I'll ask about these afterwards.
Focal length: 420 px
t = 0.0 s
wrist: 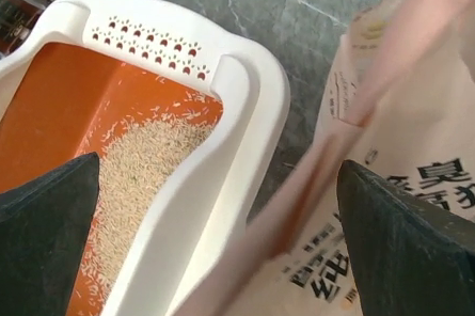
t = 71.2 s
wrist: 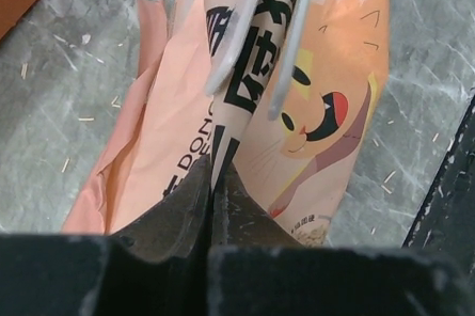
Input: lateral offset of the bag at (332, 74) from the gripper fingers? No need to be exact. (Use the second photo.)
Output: right: 5 centimetres
